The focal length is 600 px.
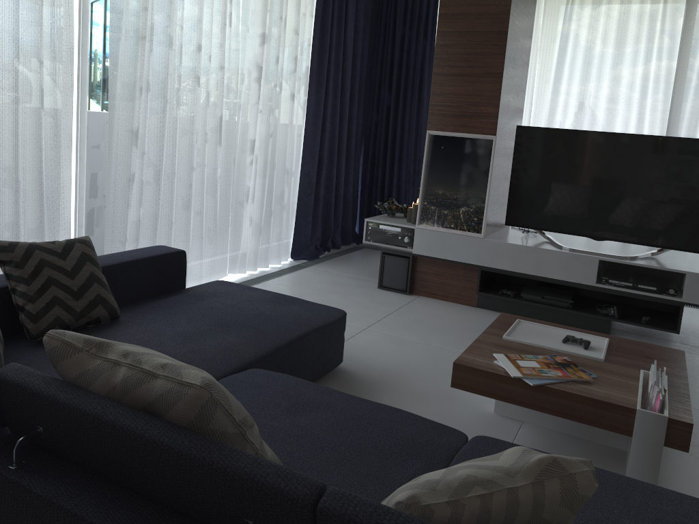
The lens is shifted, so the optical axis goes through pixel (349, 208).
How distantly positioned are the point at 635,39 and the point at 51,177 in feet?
14.8

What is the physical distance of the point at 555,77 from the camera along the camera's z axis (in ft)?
17.2

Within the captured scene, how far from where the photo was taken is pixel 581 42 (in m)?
5.21

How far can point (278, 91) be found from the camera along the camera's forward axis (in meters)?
4.67

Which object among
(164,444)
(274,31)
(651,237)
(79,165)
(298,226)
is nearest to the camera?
(164,444)

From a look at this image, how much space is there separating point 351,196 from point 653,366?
386 cm

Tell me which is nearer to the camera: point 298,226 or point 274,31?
point 274,31

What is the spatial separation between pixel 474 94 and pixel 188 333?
8.64ft

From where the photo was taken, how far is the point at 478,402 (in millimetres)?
2734

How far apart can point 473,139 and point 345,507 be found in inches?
136

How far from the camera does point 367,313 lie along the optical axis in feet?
12.8

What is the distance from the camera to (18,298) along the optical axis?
218 cm

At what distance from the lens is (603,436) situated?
8.01ft

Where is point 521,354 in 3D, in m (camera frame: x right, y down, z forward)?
(0.69, 0.59, 2.43)

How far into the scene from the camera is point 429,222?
4309 millimetres

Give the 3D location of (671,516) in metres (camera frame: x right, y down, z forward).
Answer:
(0.78, 0.75, 1.46)

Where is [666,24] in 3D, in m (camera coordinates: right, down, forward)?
(2.57, -1.49, 4.89)

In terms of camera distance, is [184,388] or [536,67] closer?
[184,388]

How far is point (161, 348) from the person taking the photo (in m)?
2.18

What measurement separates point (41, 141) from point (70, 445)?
6.90 feet

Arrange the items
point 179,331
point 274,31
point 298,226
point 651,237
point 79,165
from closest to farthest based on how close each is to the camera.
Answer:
point 179,331 < point 79,165 < point 651,237 < point 274,31 < point 298,226

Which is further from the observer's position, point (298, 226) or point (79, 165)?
point (298, 226)

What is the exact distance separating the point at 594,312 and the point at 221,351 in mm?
2638
